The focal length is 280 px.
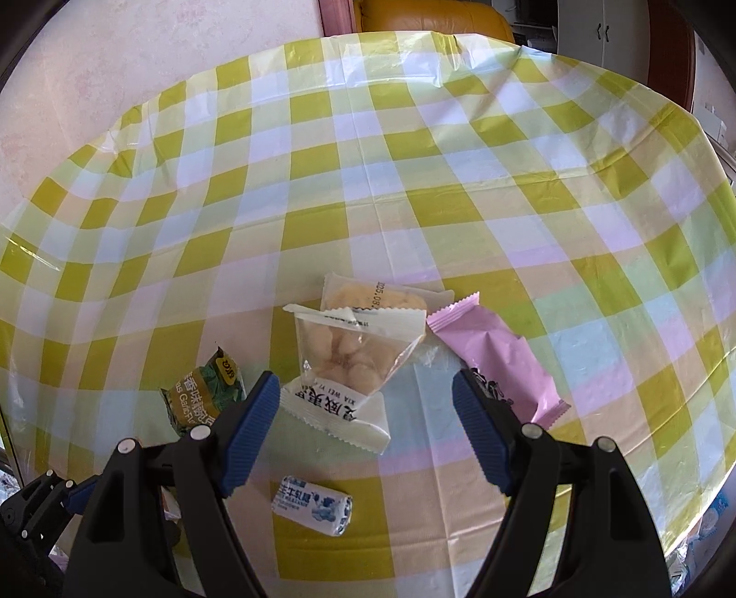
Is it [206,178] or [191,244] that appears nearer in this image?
[191,244]

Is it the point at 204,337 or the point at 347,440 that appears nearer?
the point at 347,440

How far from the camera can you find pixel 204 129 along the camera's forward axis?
0.994 feet

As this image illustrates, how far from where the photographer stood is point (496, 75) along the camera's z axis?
0.279m

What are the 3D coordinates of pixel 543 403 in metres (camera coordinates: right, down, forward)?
(0.082, 0.046, 0.107)

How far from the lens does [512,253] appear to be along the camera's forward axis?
18.8 cm

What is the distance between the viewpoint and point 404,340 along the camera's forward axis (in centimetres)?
11.7

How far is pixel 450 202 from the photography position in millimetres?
228

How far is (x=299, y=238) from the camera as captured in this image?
0.222 meters

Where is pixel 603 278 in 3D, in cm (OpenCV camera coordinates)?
(18.3, -1.9, 16.3)

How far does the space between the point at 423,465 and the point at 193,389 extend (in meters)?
0.126

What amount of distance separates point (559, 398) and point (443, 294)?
0.095 meters

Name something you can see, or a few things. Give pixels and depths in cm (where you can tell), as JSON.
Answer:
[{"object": "pink packet", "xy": [497, 359], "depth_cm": 12.1}, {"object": "green packet", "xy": [202, 391], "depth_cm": 13.1}, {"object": "clear packet", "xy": [349, 359]}, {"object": "orange armchair", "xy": [437, 18]}, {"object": "candy", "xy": [313, 503], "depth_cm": 9.8}]

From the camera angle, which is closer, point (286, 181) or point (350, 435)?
point (350, 435)

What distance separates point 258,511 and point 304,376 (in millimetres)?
78

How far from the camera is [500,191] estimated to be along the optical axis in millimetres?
228

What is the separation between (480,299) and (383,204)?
0.122 metres

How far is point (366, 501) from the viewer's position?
4.26 inches
